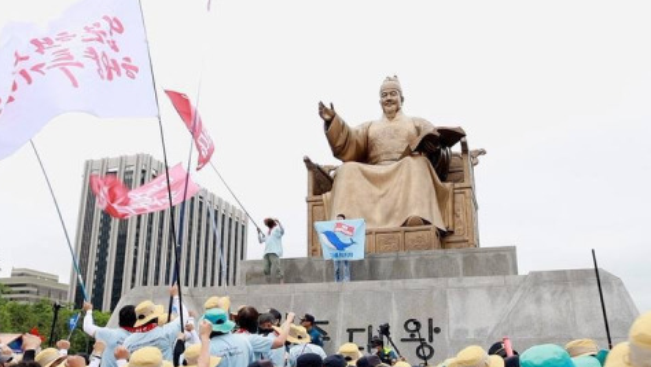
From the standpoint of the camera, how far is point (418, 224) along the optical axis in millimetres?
11781

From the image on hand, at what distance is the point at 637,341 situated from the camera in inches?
72.0

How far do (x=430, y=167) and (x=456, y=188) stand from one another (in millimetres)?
697

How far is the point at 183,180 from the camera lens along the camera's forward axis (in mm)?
11445

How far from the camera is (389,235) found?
11832 mm

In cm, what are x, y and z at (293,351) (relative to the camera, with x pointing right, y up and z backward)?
(-29, -152, -600)

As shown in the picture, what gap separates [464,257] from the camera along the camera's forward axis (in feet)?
36.7

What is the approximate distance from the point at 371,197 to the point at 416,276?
185 centimetres

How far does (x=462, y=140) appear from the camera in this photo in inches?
484

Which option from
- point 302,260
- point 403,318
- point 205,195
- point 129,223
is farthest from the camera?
point 129,223

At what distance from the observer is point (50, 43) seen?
6.48m

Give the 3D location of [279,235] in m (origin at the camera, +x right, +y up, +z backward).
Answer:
(-0.82, -0.93, -11.69)

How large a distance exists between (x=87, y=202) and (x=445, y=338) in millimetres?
62901

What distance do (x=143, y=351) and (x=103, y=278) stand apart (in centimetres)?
7479

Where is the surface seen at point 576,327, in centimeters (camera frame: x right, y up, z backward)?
(349, -201, -942)

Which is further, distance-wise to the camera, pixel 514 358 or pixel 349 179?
pixel 349 179

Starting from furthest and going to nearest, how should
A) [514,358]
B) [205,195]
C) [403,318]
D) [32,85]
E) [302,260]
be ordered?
1. [205,195]
2. [302,260]
3. [403,318]
4. [32,85]
5. [514,358]

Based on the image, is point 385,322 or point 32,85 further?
point 385,322

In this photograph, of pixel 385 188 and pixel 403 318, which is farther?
pixel 385 188

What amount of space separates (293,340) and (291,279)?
233 inches

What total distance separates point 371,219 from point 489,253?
7.24ft

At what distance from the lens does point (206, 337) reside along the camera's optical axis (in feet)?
11.9

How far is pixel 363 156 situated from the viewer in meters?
13.4
